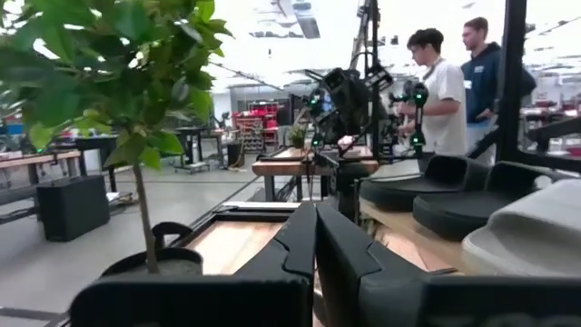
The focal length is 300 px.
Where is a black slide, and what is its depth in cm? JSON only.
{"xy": [455, 175], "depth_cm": 41.6}
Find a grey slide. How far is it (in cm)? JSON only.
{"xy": [525, 244], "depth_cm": 22.1}
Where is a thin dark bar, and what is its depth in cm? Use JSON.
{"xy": [507, 58], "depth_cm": 62.9}
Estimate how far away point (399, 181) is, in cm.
42.1
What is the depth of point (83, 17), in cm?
22.2
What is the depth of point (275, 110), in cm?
511.1
